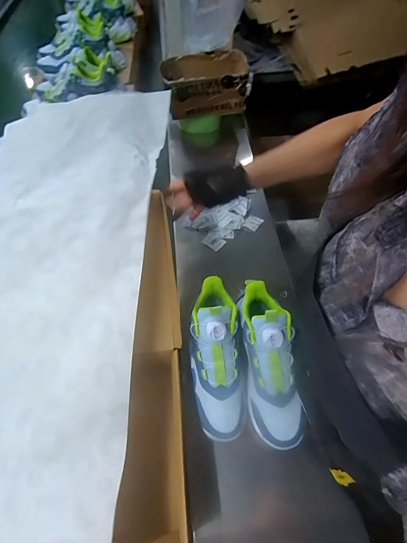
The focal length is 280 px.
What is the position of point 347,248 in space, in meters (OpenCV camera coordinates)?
(0.127, -0.020, 0.256)

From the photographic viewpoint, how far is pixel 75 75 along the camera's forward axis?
679mm

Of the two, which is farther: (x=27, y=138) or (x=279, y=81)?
(x=279, y=81)

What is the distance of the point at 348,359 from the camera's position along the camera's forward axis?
0.221 m

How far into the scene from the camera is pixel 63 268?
1.313ft

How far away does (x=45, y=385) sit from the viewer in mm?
365

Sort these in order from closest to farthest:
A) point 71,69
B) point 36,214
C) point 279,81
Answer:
point 36,214 < point 71,69 < point 279,81

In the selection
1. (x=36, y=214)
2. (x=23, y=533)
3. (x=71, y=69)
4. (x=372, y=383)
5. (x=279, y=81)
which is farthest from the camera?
(x=279, y=81)

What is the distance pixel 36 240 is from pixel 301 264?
0.793 m

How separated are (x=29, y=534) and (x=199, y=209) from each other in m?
0.508

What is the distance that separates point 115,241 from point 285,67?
3.709 ft

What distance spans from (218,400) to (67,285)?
27.6cm

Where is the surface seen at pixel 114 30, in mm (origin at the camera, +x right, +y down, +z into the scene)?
(-314, -839, 1013)

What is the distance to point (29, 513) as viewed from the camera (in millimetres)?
314

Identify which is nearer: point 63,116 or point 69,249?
point 69,249

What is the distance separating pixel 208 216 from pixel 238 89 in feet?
1.351

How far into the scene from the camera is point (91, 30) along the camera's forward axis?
2.895 feet

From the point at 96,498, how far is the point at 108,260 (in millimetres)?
298

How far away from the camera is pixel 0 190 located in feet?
1.414

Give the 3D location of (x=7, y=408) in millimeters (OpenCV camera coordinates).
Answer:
(-257, 179, 355)

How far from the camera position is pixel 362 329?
227 mm

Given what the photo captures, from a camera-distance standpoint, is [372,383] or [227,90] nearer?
[372,383]

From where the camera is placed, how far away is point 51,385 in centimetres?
36.5
